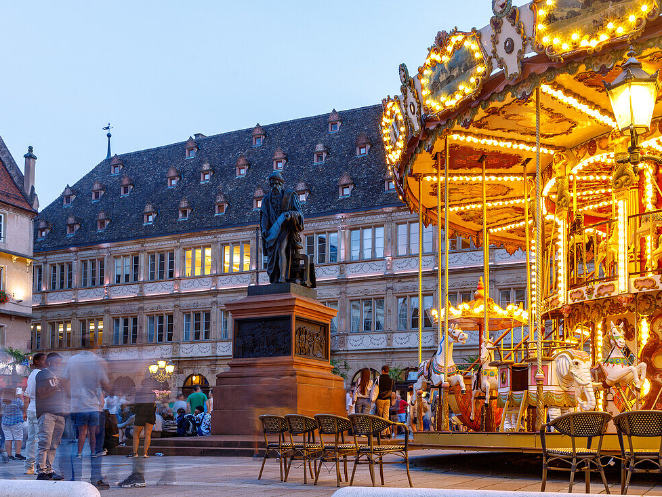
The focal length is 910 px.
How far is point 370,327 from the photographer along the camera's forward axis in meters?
42.4

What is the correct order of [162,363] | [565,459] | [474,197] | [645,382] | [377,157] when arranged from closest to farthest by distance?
[565,459]
[645,382]
[474,197]
[162,363]
[377,157]

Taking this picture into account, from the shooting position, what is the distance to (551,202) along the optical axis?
18.2 meters

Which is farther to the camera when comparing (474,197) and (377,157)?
(377,157)

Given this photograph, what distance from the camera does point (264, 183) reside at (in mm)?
47076

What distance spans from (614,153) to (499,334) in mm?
22946

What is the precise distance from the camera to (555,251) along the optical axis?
65.3 feet

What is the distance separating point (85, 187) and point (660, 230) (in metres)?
46.0

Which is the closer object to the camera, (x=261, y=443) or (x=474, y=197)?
(x=261, y=443)

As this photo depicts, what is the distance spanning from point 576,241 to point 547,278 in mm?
5176

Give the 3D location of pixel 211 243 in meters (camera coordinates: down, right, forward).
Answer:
(-0.25, -6.19, 47.06)

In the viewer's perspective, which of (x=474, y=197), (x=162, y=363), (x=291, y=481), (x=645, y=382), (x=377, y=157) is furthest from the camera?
(x=377, y=157)

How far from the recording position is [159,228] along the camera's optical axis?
161ft

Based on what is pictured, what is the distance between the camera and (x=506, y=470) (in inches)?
483

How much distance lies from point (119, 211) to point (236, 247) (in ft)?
30.5

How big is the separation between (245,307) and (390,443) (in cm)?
364

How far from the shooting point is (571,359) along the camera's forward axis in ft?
38.2

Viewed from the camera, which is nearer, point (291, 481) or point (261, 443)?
point (291, 481)

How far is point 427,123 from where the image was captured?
556 inches

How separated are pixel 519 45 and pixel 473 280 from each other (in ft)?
94.9

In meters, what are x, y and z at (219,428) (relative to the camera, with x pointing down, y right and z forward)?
(3.30, -2.04, 16.66)

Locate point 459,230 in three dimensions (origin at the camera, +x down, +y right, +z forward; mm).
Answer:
(-425, 3103, 21943)

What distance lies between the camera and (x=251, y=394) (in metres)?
16.2
